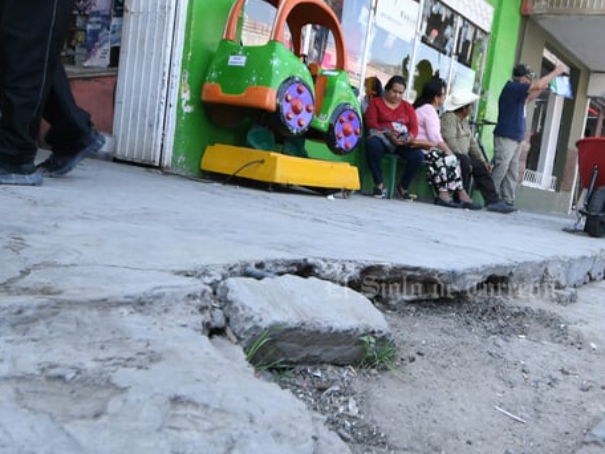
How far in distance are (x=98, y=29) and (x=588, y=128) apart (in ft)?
40.2

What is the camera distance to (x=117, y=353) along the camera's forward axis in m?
1.18

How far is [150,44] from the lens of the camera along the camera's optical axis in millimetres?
4753

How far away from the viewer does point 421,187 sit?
7.84 m

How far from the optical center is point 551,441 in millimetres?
1535

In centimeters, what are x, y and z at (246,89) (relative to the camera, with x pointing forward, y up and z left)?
(445, 97, 38)

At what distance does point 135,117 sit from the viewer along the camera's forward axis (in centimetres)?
489

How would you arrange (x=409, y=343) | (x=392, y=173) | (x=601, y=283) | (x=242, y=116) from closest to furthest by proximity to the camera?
1. (x=409, y=343)
2. (x=601, y=283)
3. (x=242, y=116)
4. (x=392, y=173)

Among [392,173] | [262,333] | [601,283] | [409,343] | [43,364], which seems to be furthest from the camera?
[392,173]

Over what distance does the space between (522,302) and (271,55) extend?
251cm

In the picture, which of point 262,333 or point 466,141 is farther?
point 466,141

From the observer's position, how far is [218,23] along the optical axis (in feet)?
16.0

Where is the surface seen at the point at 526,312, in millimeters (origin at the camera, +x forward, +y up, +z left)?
(2653, -383, -998)

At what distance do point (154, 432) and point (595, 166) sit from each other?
583 cm

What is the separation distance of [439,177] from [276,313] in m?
5.55

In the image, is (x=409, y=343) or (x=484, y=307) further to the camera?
(x=484, y=307)

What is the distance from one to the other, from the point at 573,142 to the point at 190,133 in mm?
9954

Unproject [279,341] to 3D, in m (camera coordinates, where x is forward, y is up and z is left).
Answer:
(1.56, -0.29, 0.05)

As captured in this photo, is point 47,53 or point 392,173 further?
point 392,173

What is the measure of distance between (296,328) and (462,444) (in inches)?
19.4

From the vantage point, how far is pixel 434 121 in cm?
664

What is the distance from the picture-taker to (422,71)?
758 cm

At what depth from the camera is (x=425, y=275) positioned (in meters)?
2.30
